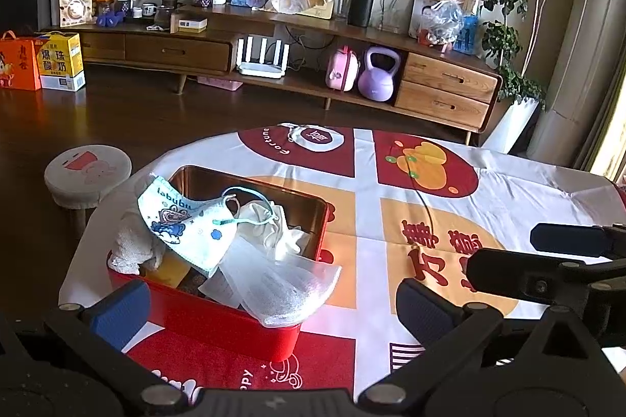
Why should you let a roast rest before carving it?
Resting helps the meat hold on to its juices when it is cut.
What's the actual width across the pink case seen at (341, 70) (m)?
0.15 metres.
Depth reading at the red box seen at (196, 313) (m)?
0.31 metres.
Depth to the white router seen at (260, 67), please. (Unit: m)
1.91 metres.
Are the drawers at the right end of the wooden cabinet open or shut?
they are shut
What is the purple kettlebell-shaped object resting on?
the wooden TV cabinet's lower shelf
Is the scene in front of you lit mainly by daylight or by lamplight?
Daylight
